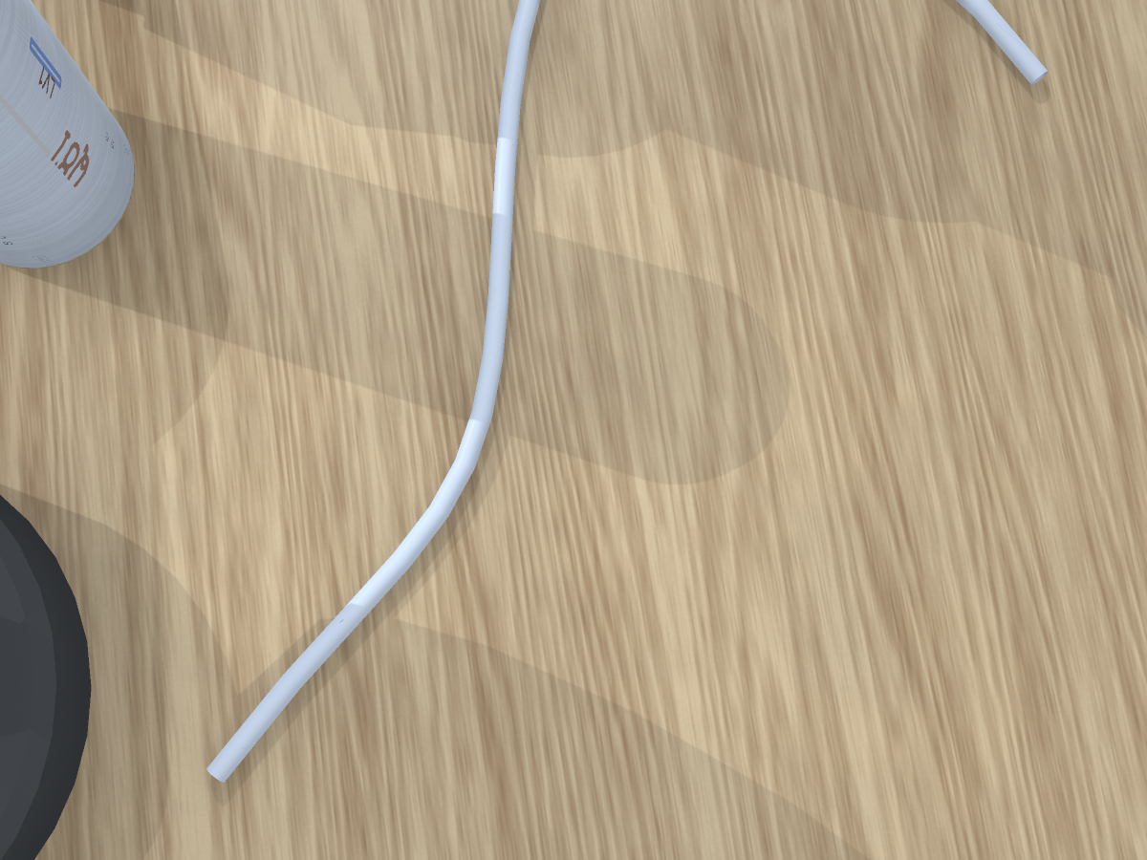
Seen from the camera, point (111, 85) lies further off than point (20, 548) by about 2.3 inches.
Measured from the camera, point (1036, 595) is 15.3 inches away.
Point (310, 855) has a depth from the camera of 14.6 inches.
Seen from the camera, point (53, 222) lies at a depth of 14.7 inches.
